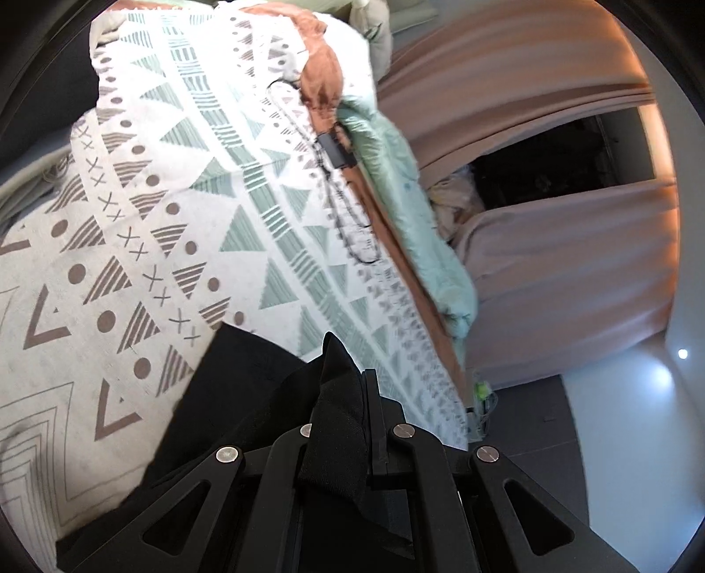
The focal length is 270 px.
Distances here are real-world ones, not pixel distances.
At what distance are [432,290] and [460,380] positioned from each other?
0.473 m

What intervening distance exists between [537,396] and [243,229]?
2204mm

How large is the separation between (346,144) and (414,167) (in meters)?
0.574

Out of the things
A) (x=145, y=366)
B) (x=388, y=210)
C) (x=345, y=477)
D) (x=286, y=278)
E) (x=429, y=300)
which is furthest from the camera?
(x=429, y=300)

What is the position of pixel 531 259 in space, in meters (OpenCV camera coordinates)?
(1.036, -0.266, 1.315)

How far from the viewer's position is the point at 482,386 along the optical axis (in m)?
1.646

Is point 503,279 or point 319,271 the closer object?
point 319,271

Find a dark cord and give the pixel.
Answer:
(339, 230)

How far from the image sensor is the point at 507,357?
5.406ft

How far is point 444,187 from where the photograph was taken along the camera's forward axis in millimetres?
1272

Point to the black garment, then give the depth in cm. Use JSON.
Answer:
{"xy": [228, 397], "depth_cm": 21.8}

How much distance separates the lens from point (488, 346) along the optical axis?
1.661 meters

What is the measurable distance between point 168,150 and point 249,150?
14.6cm

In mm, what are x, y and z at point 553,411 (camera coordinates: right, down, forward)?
(1479, 780, 1480)

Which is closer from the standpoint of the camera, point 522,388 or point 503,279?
point 503,279

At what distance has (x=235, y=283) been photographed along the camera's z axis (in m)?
0.279

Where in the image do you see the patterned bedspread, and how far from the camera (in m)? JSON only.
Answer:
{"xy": [176, 198], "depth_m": 0.219}

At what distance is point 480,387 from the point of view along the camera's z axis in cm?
165.1

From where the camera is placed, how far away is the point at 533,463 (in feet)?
4.129

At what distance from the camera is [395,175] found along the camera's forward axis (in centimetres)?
93.0
